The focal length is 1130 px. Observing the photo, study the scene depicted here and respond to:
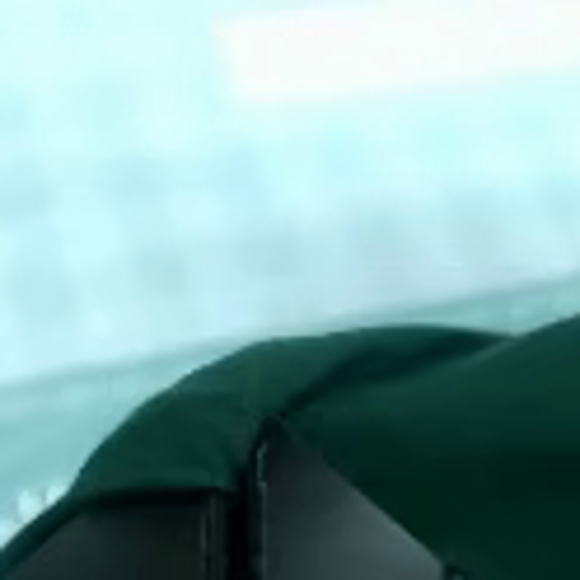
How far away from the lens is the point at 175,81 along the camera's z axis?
0.827 m

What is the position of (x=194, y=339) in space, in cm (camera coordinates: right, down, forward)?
(-6.2, 3.2, 72.3)

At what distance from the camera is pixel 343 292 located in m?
0.759

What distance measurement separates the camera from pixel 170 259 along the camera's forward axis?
75.1 centimetres

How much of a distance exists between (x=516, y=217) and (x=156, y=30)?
0.297 metres

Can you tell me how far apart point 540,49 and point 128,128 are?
0.329m

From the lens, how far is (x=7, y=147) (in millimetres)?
777

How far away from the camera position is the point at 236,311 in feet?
2.422

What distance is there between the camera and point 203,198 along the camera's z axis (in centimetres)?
78.2

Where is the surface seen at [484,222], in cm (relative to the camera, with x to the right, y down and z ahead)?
(13.6, -4.8, 79.4)

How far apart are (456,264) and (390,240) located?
0.158 feet

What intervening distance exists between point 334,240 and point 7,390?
0.804 feet

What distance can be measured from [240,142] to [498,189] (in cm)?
18.7

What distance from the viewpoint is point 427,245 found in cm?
78.2

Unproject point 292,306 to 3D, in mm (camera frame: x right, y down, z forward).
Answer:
(1, 11, 747)

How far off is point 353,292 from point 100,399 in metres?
0.186

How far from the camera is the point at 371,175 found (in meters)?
0.807

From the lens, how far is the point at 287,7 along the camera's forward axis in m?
0.864
